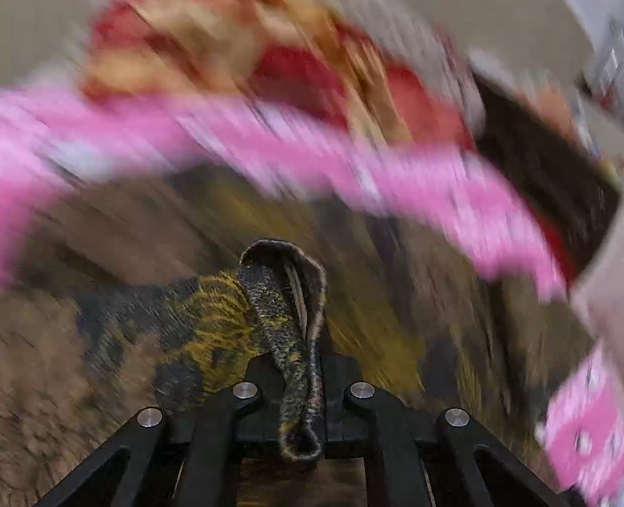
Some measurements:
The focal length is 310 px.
> Please report the distance between the lens and the point at (501, 232). Roughly is fine.
40 cm
> Using depth, how far is the point at (258, 404) from the point at (504, 167)? Roughly is fine.
133 cm
> I need the actual distance from the point at (334, 425) to the point at (501, 232), not the on-screen one. Roughly is fine.
45 cm
> Is it the point at (258, 404) or the point at (371, 150) that's farther from the camera?
The point at (371, 150)
> What is the distance between the camera and the point at (256, 25)? Roughly is fine.
49 cm
> distance camera the point at (494, 149)
Roughly is fine.
108 cm
> Is the point at (334, 425) more in the foreground than the point at (504, 167)? Reply YES or NO.
YES
